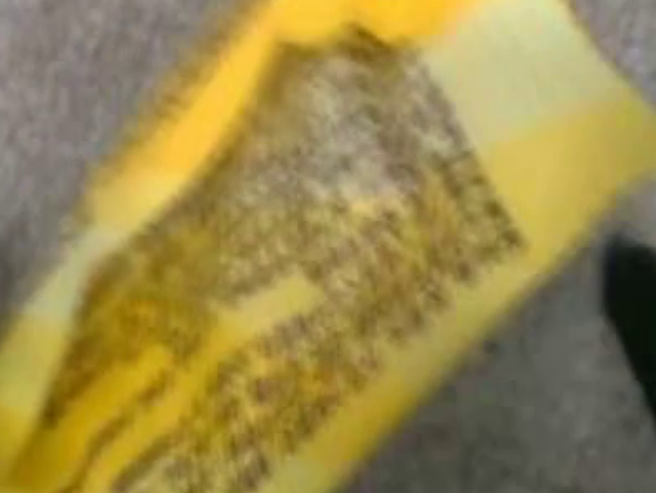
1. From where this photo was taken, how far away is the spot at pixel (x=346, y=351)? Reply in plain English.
It's about 107 mm away.
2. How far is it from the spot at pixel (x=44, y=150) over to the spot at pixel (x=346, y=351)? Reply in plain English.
About 54 mm.
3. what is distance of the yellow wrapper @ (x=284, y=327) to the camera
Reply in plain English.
Roughly 108 mm from the viewpoint.
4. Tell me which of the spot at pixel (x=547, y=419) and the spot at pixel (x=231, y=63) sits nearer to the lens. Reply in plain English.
The spot at pixel (x=231, y=63) is the nearer one.
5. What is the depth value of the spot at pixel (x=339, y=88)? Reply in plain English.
Close to 109 mm.
